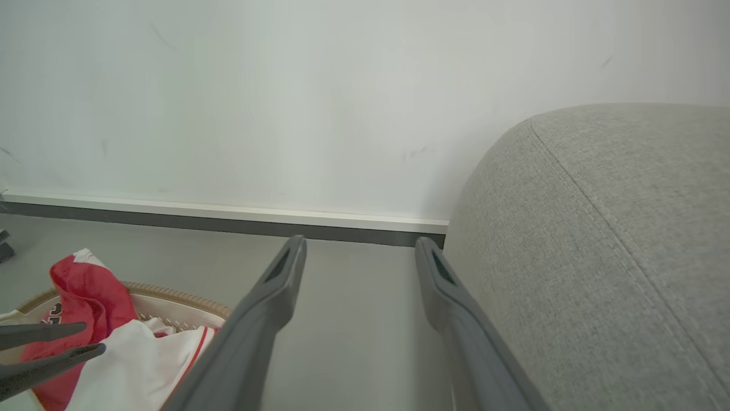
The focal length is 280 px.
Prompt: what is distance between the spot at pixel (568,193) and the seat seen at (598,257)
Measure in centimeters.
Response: They're about 5.3 centimeters apart.

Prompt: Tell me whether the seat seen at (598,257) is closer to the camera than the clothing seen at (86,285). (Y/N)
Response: Y

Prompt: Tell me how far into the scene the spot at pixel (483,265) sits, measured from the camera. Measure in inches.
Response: 9.1 inches or so.

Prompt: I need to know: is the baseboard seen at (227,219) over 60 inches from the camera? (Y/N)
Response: N

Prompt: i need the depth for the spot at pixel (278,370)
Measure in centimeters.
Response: 40.4 centimeters.

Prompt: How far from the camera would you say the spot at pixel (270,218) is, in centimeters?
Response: Its depth is about 56.3 centimeters.

